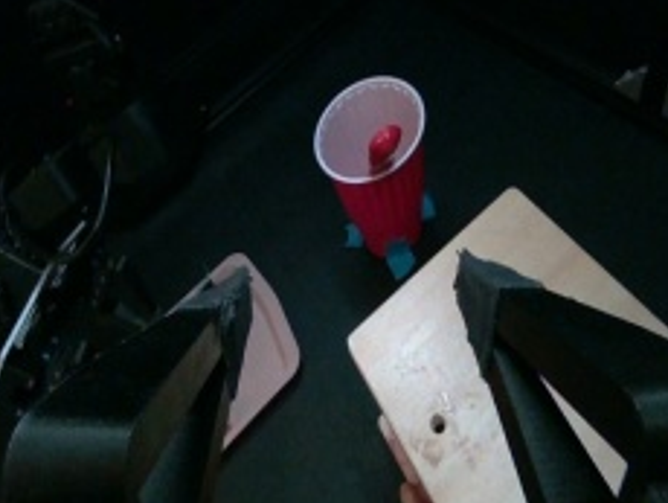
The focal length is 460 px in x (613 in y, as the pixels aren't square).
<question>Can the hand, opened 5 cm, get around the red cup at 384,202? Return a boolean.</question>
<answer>false</answer>
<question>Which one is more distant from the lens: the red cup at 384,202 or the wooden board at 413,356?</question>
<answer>The red cup is further.</answer>
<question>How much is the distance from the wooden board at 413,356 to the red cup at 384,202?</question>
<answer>Estimated: 13.4 cm.</answer>
